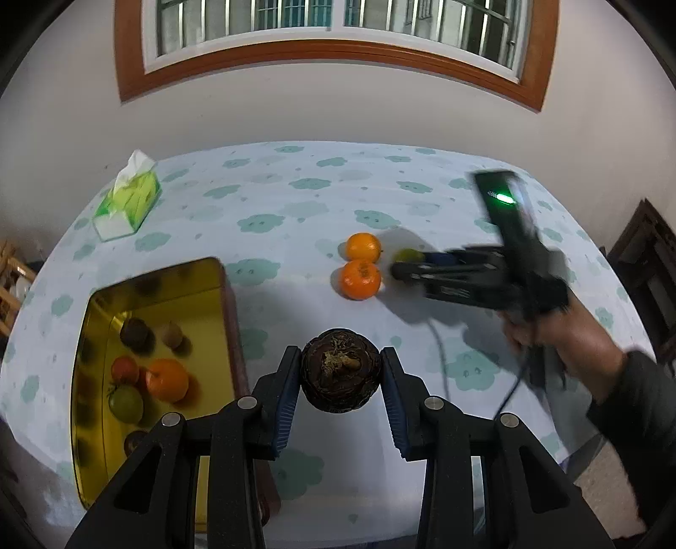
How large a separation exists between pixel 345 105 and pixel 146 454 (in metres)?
0.860

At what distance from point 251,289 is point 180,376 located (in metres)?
0.124

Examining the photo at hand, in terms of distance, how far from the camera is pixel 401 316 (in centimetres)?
25.9

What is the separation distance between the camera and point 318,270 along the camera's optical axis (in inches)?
11.57

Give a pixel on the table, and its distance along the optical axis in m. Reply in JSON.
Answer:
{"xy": [296, 199], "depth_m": 0.388}

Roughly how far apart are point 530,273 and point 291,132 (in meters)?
0.795

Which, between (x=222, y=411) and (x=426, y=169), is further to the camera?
(x=426, y=169)

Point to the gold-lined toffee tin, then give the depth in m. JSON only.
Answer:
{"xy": [161, 287], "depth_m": 0.231}

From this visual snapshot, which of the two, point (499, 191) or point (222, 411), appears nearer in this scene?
point (222, 411)

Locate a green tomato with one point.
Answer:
(126,403)

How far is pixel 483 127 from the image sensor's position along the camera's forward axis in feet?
2.258

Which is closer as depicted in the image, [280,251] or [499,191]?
[499,191]

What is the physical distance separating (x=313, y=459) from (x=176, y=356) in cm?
16.0

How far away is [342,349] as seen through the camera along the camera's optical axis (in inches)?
4.28

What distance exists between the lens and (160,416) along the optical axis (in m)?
0.172

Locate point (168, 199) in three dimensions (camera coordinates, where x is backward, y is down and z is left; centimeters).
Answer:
(-39.1, -16.2, 31.9)

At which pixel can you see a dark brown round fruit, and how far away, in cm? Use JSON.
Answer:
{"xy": [340, 370], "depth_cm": 10.4}

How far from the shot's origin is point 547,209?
0.474 metres

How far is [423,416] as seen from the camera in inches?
2.82

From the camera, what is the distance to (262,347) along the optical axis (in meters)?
0.229

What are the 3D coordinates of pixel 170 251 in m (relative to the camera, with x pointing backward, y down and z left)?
(-0.303, -0.047, 0.234)

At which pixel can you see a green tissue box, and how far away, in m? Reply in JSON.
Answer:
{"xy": [127, 202], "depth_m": 0.306}
